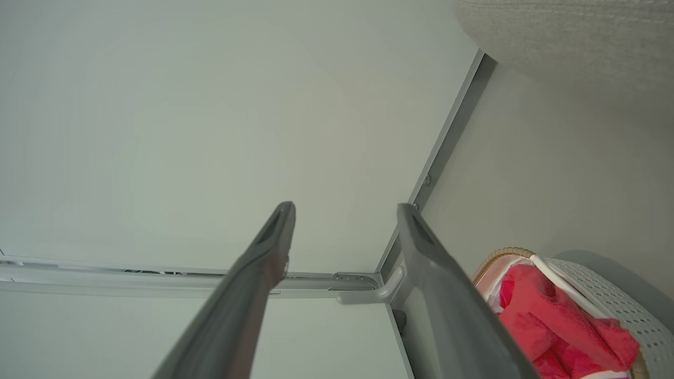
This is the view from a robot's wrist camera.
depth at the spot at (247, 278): 74 mm
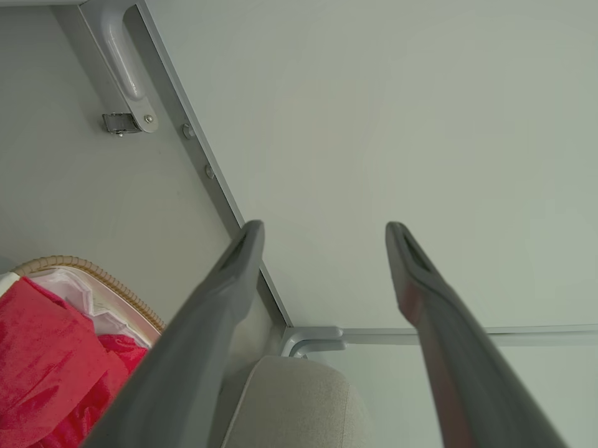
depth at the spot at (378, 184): 624 mm
